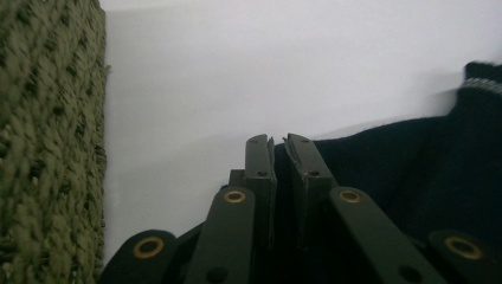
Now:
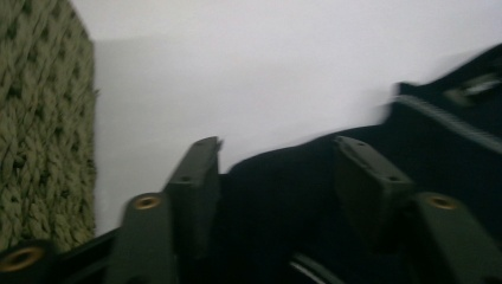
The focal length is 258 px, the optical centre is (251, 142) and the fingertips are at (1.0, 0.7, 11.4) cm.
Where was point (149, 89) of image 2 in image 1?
[166, 66]
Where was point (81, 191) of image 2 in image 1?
[86, 184]
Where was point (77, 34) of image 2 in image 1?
[85, 2]
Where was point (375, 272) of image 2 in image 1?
out of view
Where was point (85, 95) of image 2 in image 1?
[94, 71]
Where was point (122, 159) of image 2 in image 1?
[135, 146]
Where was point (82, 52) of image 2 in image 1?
[90, 22]
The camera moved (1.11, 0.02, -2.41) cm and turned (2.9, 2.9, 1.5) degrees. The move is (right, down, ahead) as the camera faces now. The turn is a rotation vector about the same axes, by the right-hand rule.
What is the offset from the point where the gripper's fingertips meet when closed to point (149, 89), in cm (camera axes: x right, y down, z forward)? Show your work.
In image 1: (166, 66)
Lens distortion: small
Without the rotation = (166, 66) rotated by (-2.9, -2.9, -1.5) degrees = (151, 81)
Parallax in y = 81 - 89 = -8 px, too small to triangulate
Depth by eye ~ 17.8 cm
Right of the camera = (x - centre x) * depth / focal length = (149 - 251) * 17.8 / 258 = -7.0 cm
Down from the camera = (y - centre y) * depth / focal length = (89 - 142) * 17.8 / 258 = -3.7 cm
From the fingertips = (right, down, depth) - fingertips = (-7.0, -3.7, 17.8) - (1.0, 0.7, 11.4) = (-8.0, -4.4, 6.4) cm
Between the fingers? no
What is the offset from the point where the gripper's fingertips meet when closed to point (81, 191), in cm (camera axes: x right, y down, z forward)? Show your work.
In image 1: (86, 184)
Lens distortion: small
Without the rotation = (86, 184) rotated by (-2.9, -2.9, -1.5) degrees = (67, 204)
Parallax in x = 67 - 81 = -14 px
Pixels from centre = 67 - 251 = -184 px
Depth = (focal length * move right - pixels from centre * move ahead) / parallax = (258 * 1.11 - (-184) * (-2.41)) / (-14) = (286.38 - 443.44) / (-14) = -157.06 / (-14) = 11.2 cm
Right of the camera = (x - centre x) * depth / focal length = (81 - 251) * 11.2 / 258 = -7.4 cm
Down from the camera = (y - centre y) * depth / focal length = (191 - 142) * 11.2 / 258 = 2.1 cm
From the fingertips = (right, down, depth) - fingertips = (-7.4, 2.1, 11.2) - (1.0, 0.7, 11.4) = (-8.4, 1.4, -0.2) cm
Between the fingers? no
